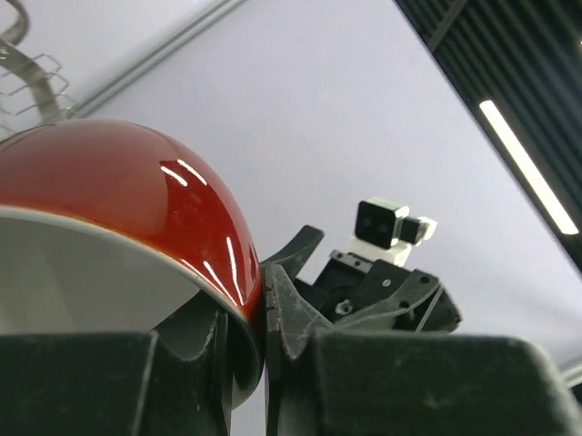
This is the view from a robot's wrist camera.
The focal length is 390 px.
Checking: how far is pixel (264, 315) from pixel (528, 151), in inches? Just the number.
126.1
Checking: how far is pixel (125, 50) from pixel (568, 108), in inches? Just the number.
96.9
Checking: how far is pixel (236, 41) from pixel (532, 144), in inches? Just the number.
100.5
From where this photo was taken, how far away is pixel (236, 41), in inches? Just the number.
34.3
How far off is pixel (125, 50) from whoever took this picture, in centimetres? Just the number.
81.4
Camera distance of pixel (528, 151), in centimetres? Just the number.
282.9
